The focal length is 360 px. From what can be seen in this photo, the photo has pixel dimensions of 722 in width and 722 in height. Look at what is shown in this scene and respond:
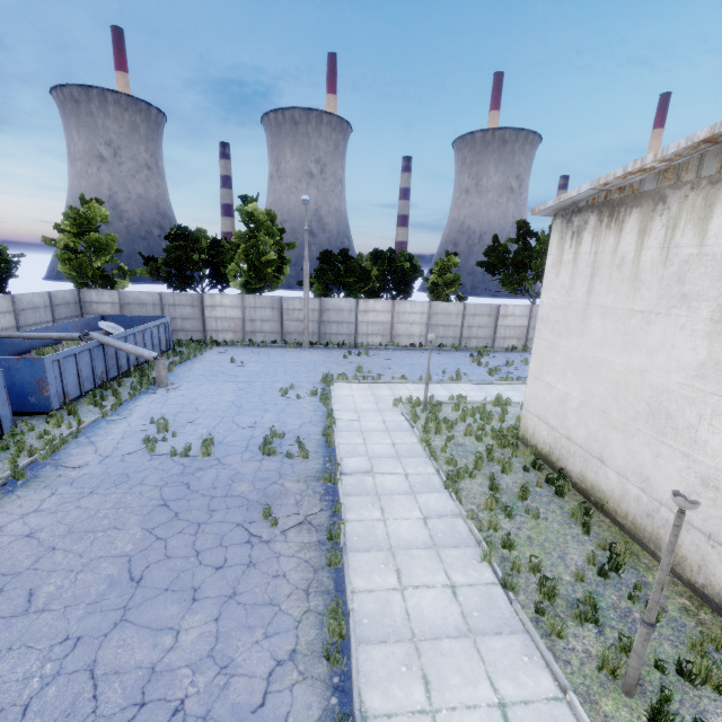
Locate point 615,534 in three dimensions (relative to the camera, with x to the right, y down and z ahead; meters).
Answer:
(6.17, 4.20, 8.76)

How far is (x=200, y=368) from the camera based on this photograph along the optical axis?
20953 mm

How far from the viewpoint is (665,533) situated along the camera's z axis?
7.78 meters

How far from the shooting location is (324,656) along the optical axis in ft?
18.4

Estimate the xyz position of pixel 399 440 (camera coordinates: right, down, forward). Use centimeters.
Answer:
(141, 289, 1312)

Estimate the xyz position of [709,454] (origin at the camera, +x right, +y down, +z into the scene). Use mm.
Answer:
(6684, 1788, 6934)

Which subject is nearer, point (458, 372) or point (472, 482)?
point (472, 482)

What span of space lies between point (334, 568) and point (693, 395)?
804 cm

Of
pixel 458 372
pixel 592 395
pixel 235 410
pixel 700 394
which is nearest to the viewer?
pixel 700 394

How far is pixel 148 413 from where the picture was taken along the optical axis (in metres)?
14.5

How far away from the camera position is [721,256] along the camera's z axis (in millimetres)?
6773

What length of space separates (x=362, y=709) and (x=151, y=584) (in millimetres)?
4405

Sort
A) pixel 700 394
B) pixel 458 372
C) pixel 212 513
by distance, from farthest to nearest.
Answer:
pixel 458 372 > pixel 212 513 > pixel 700 394

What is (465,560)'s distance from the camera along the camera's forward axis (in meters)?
7.76

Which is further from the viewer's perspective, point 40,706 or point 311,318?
point 311,318

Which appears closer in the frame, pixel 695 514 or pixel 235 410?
pixel 695 514

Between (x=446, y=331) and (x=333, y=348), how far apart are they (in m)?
9.39

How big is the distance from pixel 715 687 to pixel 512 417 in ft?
34.8

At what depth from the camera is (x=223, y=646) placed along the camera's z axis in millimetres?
5777

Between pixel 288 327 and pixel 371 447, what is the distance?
17.6 m

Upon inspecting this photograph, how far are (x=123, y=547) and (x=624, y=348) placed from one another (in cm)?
1237

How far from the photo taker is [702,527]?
23.1 feet

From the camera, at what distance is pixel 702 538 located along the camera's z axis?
7031 mm
